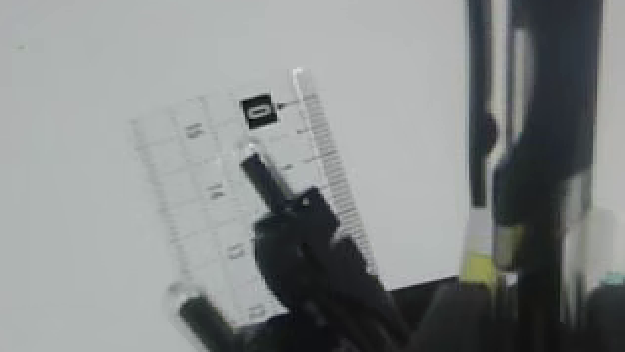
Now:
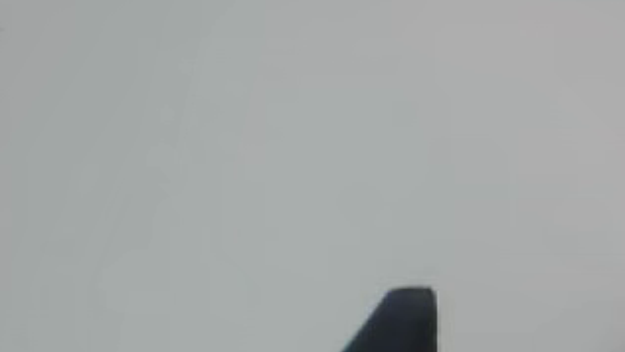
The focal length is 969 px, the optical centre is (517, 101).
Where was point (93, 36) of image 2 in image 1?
out of view
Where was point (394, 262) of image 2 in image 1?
out of view
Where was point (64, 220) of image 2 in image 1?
out of view
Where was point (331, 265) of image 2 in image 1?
out of view
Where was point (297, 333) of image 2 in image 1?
out of view
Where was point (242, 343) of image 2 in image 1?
out of view
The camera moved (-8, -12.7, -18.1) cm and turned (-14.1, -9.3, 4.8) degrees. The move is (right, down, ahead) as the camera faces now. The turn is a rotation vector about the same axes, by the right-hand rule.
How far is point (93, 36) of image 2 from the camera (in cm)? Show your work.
Match in image 1: out of view, so can't triangulate
Depth ≈ 73.2 cm
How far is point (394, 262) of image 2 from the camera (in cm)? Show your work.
Match in image 1: out of view, so can't triangulate
Depth ≈ 55.0 cm
